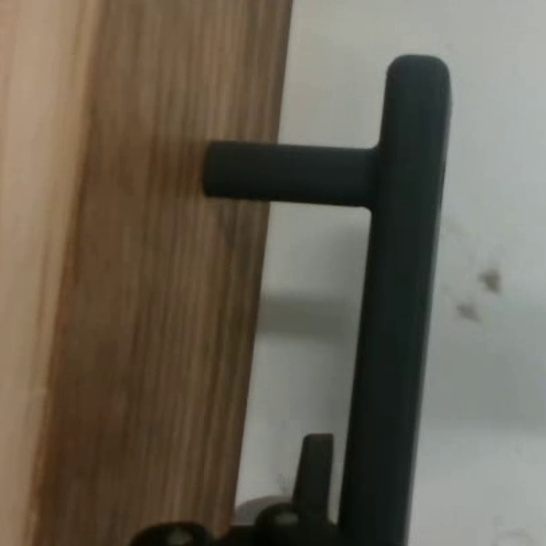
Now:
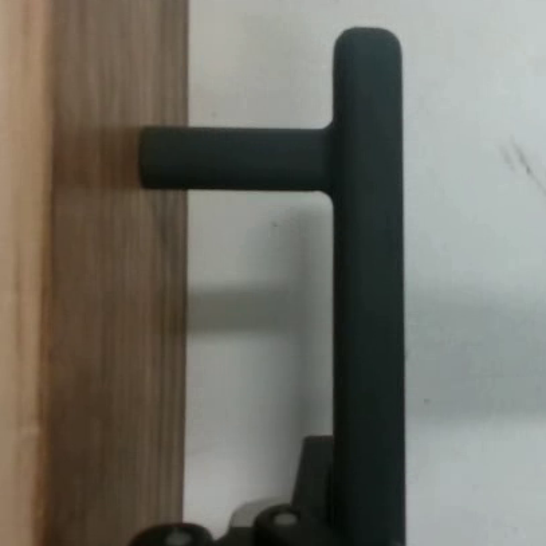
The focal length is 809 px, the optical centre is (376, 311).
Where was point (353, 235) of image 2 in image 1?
moved
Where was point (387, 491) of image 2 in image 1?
moved
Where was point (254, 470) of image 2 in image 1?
out of view
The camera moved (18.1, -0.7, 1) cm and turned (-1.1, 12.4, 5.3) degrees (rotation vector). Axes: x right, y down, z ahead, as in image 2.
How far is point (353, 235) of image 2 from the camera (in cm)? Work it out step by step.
Same point in image 1: it moved, so can't triangulate
Depth by eye ≈ 14.2 cm
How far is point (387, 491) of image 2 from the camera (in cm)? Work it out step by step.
Same point in image 1: it moved, so can't triangulate
Depth by eye ≈ 13.7 cm
